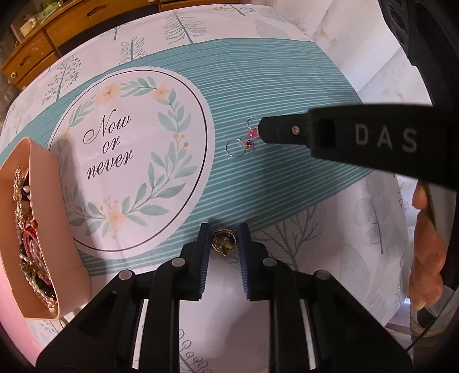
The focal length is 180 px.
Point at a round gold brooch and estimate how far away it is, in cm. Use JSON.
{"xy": [224, 242], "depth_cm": 12.6}
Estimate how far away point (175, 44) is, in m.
0.174
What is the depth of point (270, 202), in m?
0.140
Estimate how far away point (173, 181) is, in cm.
13.6
